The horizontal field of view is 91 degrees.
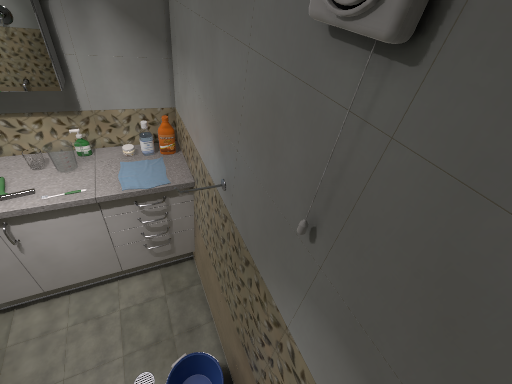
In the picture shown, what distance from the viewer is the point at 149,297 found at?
1788mm

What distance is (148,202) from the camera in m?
1.470

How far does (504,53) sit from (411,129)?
0.096m

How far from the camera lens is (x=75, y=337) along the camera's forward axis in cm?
154.2

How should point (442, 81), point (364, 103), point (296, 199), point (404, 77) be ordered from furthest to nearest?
point (296, 199) → point (364, 103) → point (404, 77) → point (442, 81)

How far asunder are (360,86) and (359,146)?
81mm

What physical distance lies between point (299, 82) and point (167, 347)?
173.9cm

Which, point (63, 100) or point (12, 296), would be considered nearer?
point (63, 100)

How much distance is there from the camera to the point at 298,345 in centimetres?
64.5

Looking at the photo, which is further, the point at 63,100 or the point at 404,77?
the point at 63,100

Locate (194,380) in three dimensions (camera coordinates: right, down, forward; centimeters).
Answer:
(-35.9, 109.9, 146.3)

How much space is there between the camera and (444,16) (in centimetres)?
24.3

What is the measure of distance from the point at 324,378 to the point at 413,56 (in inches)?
24.85

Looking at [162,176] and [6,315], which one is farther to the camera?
[6,315]

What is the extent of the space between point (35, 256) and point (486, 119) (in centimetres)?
187.8

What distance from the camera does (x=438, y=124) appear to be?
0.866 feet

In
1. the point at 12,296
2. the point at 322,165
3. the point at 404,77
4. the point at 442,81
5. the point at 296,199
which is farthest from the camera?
the point at 12,296

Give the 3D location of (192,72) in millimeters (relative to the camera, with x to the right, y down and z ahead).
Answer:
(-281, -528, 1108)

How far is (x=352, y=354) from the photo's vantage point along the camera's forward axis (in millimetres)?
456

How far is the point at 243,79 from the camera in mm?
662

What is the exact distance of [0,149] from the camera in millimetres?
1379

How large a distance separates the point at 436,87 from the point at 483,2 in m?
0.071

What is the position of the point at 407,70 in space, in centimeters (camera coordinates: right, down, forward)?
(17.1, -13.7, 28.3)
